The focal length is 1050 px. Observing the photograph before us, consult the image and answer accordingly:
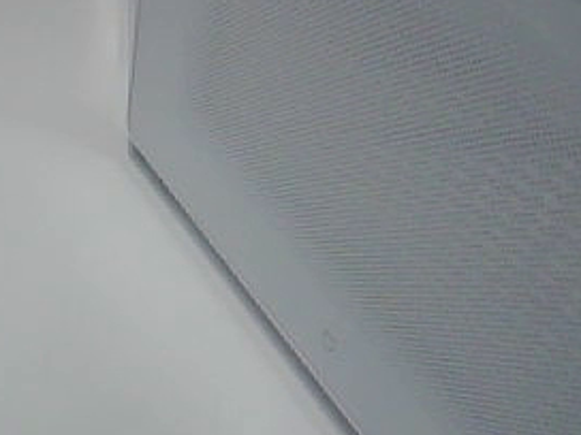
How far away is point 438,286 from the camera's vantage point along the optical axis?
0.356 m

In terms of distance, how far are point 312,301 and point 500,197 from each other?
0.126 m

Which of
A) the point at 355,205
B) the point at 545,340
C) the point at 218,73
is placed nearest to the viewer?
the point at 545,340

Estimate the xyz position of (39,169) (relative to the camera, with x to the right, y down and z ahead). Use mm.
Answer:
(-124, -24, 514)

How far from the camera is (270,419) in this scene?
42.9 cm

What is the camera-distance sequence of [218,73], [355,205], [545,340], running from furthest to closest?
1. [218,73]
2. [355,205]
3. [545,340]

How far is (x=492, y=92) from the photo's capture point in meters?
0.311

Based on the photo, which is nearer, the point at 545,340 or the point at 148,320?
the point at 545,340

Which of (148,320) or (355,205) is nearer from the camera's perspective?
(355,205)

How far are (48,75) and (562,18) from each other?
13.68 inches

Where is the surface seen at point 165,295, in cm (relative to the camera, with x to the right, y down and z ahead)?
(-5.6, 3.5, 46.8)

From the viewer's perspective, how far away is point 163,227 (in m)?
0.499

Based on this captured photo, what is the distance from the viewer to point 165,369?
0.438 m

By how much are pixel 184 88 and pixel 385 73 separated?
0.140 m

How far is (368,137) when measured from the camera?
36.4 cm

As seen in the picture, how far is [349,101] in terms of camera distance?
0.367 m

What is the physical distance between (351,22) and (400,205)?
0.063 metres

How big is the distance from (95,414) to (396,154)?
0.162 m

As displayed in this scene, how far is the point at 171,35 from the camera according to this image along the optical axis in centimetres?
45.8

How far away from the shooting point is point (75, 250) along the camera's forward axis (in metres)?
0.478

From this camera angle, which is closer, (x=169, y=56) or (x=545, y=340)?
(x=545, y=340)

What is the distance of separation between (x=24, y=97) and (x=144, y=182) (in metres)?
0.089

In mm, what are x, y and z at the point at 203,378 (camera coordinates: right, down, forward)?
(-36, 68, 438)
